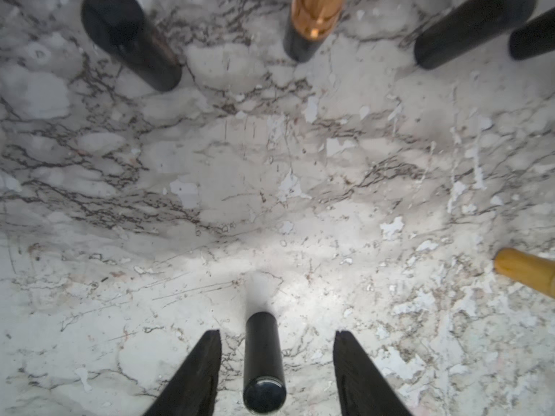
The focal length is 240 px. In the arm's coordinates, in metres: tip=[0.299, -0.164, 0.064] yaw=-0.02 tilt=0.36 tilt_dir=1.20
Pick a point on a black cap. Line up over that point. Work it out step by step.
Black cap: pixel (264, 357)
Spot straight below the gripper: (263, 279)
Gap right in the picture ≈ -0.003 m
Gap up in the picture ≈ -0.023 m
Picture right, in the arm's axes = (cos(yaw), sin(yaw)) = (cos(-0.02), sin(-0.02)) = (1.000, -0.020)
Picture up, in the arm's axes = (-sin(yaw), cos(yaw)) = (0.020, 1.000)
Move = gap right × picture right + gap up × picture up = -0.003 × (1.000, -0.020) + (-0.023) × (0.020, 1.000) = (-0.003, -0.023) m
Goal = tip + move = (0.299, -0.164) + (-0.003, -0.023) = (0.296, -0.187) m
Distance to move = √((-0.003)² + (-0.023)²) = 0.023 m
Already lined up (within 0.02 m)? 0.023 ≥ 0.02, so no
